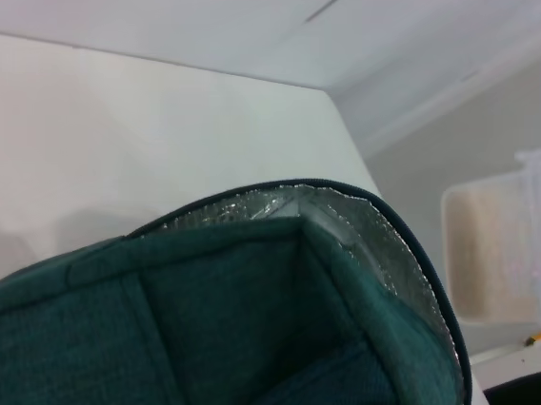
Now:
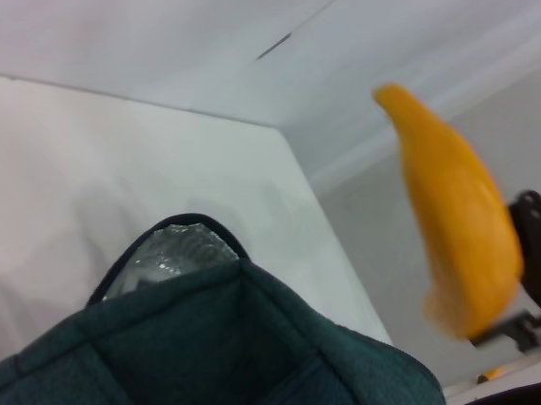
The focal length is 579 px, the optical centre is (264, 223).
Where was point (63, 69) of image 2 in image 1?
[122, 37]
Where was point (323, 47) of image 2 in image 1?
[373, 8]
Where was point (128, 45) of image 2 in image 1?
[182, 12]
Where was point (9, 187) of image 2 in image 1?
[77, 150]
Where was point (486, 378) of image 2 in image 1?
[534, 340]
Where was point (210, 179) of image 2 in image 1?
[260, 142]
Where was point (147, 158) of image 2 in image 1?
[200, 122]
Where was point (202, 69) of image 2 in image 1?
[252, 34]
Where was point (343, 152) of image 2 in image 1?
[392, 114]
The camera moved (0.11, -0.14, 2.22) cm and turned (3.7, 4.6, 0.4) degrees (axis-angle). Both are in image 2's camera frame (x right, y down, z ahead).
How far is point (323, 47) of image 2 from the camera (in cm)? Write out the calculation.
Same point in image 1: (373, 8)
Lens distortion: small
Corrected for the turn = (373, 8) rotated by (-3.7, -4.6, -0.4) degrees = (322, 51)
Disparity in y = 51 − 47 = 4 px, too small to triangulate
Depth ≈ 65.4 cm
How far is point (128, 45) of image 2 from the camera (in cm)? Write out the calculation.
Same point in image 1: (182, 12)
Lens distortion: small
Corrected for the turn = (182, 12) rotated by (-3.7, -4.6, -0.4) degrees = (135, 51)
Disparity in x = 135 − 128 = 7 px, too small to triangulate
Depth ≈ 47.0 cm
